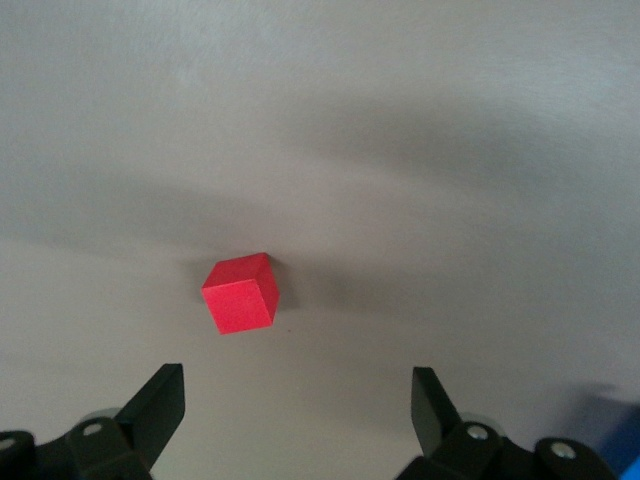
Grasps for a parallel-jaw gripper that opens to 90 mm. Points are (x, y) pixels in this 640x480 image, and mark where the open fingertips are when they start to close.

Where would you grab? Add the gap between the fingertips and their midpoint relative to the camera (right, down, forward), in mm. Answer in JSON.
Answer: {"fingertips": [[232, 229], [261, 335]], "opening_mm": 78, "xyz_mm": [-47, 26, 244]}

